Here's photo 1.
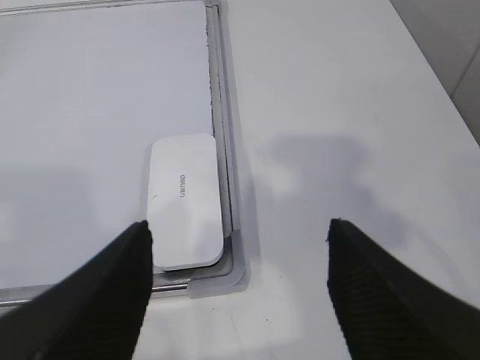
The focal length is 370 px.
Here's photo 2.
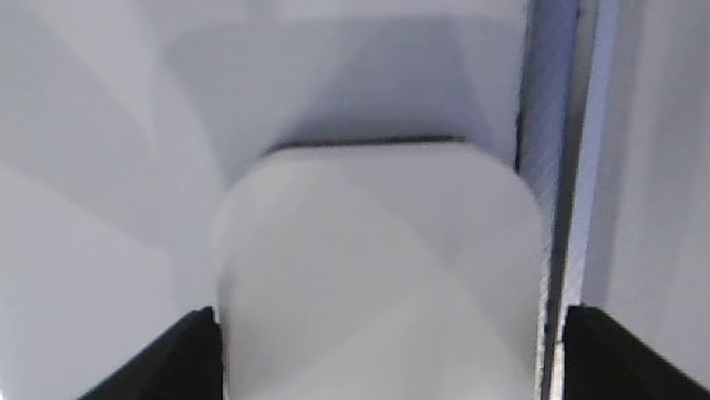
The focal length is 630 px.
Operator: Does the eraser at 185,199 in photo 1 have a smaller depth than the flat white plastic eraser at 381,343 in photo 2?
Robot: No.
